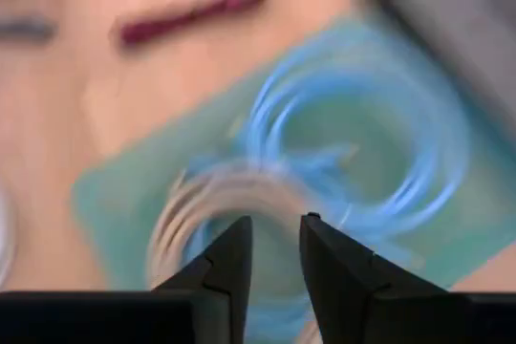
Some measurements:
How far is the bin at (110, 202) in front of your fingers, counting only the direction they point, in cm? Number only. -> 15.2
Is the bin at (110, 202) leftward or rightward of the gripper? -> left
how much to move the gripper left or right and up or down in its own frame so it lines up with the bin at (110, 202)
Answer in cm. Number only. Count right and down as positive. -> -12.9, 6.3
